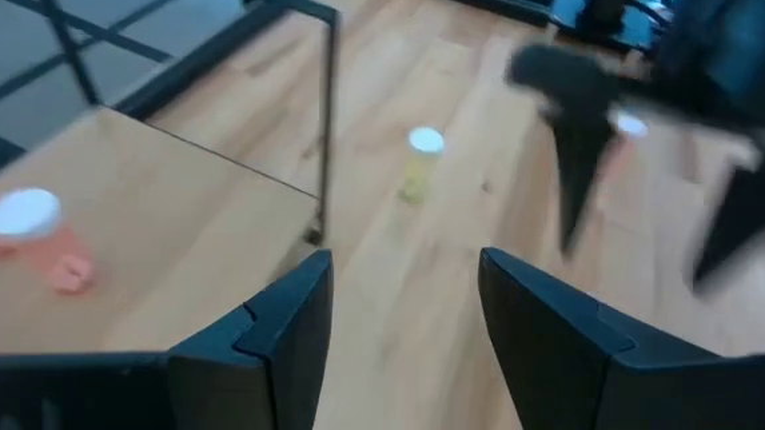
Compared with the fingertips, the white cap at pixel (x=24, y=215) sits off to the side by 6.5 inches left.
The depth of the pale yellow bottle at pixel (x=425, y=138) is 12.7 inches.
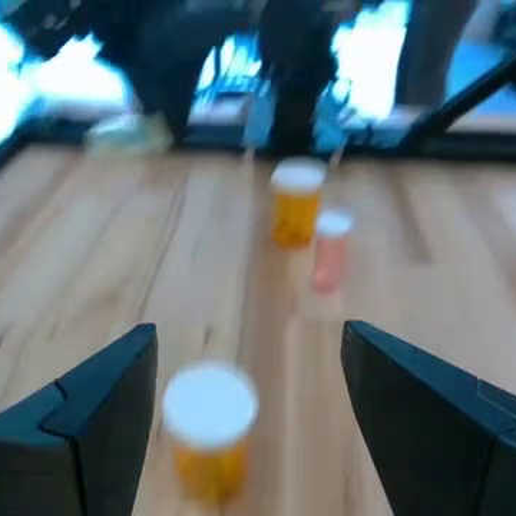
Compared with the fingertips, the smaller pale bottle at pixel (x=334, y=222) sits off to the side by 3.4 inches right.
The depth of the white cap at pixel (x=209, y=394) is 8.8 inches.
